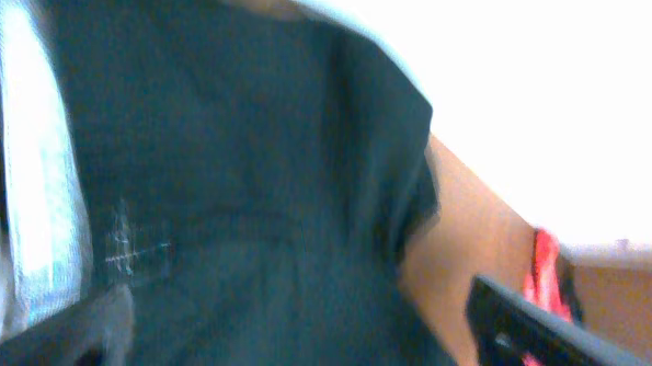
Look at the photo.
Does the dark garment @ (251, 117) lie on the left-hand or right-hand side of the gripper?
left
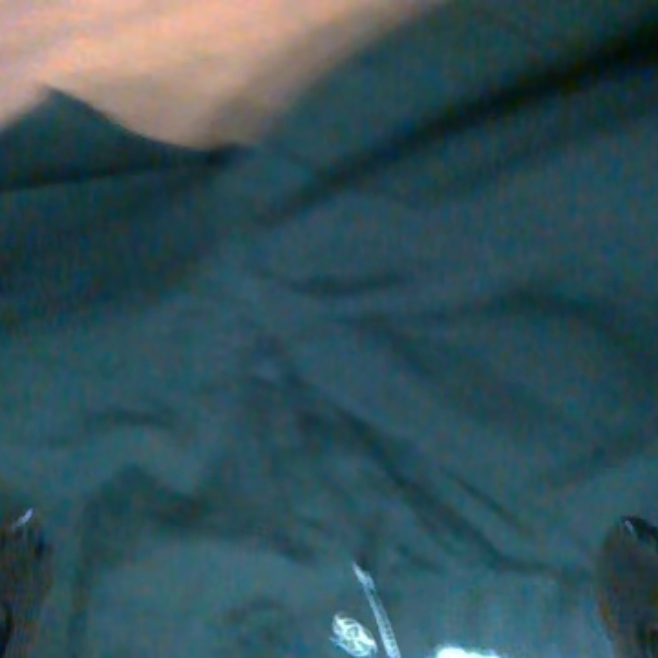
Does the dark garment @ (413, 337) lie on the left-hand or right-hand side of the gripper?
right
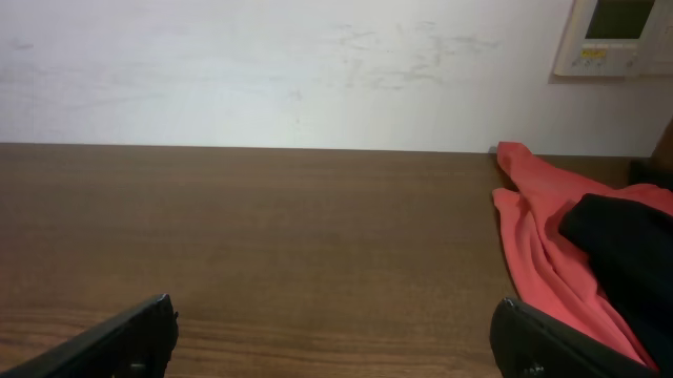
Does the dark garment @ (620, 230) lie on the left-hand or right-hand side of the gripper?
right
